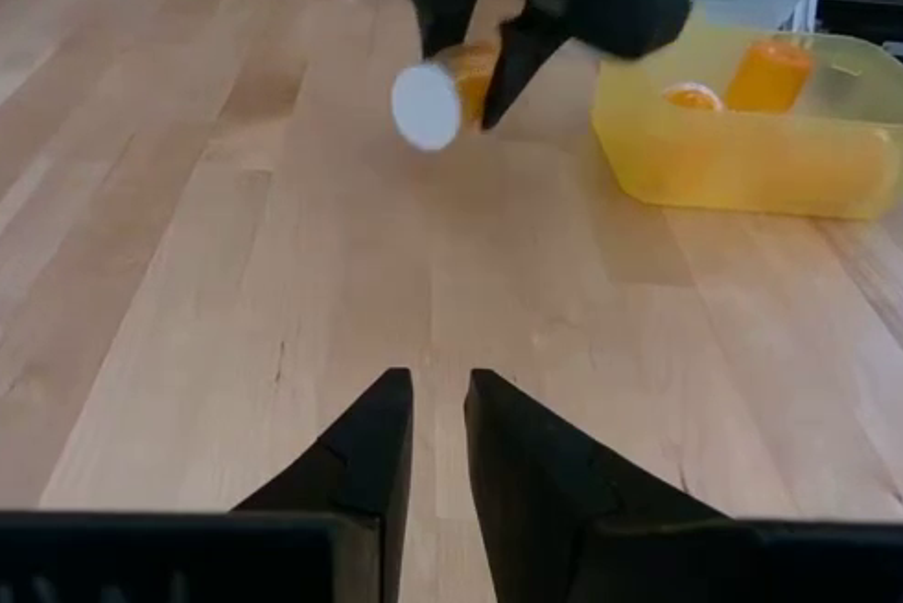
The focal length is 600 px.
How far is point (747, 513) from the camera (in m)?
0.23
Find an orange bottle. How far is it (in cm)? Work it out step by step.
Position in the image: (773, 74)
Opposite edges: (739, 65), (799, 94)
Size in pixels = sqrt((799 - 739)**2 + (94 - 65)**2) = 67 px
Actual size ~ 4.4 cm
Distance from the camera = focal length * actual size / size in pixels = 600 * 4.4 / 67 = 39.4 cm
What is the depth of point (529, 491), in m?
0.07
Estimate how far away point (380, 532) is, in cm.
6.0
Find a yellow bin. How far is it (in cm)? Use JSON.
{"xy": [830, 159], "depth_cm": 33.4}
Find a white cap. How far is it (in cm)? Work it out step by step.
Position in the image: (424, 96)
Opposite edges: (414, 67), (439, 148)
Size in pixels = sqrt((439 - 414)**2 + (148 - 67)**2) = 85 px
Actual size ~ 4.6 cm
Distance from the camera = focal length * actual size / size in pixels = 600 * 4.6 / 85 = 32.5 cm
